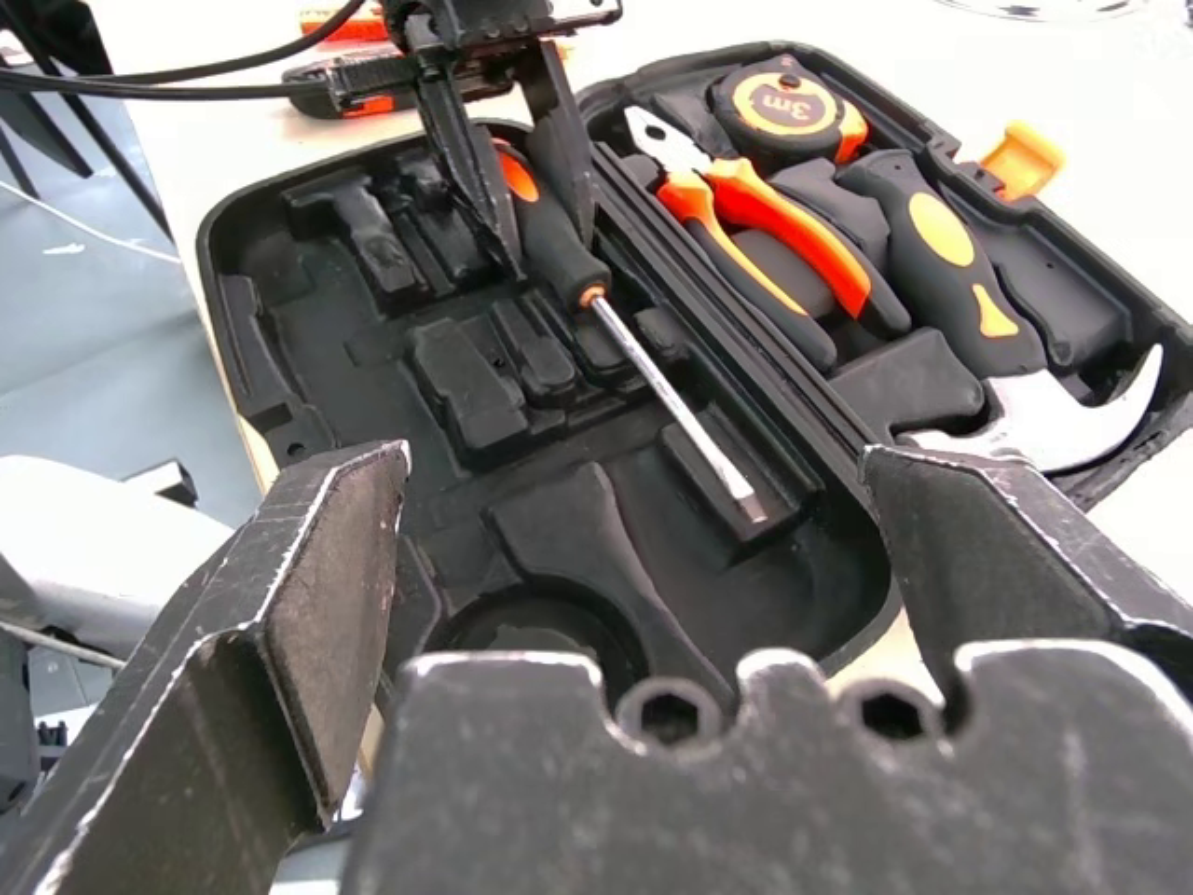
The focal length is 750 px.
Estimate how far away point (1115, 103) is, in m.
0.378
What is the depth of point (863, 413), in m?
0.230
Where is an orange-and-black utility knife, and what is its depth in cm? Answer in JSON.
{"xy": [705, 191], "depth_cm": 27.6}
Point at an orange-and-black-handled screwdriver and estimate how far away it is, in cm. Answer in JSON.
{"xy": [569, 269], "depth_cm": 24.8}
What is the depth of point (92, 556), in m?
0.336
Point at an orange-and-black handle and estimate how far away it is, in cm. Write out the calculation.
Location: (942, 271)
Edge pixels: (903, 296), (979, 245)
Size in the image = sqrt((979 - 903)^2 + (296 - 245)^2) = 92 px
Actual size: about 3.4 cm
Distance from the camera = focal length * actual size / size in the image = 750 * 3.4 / 92 = 27.7 cm
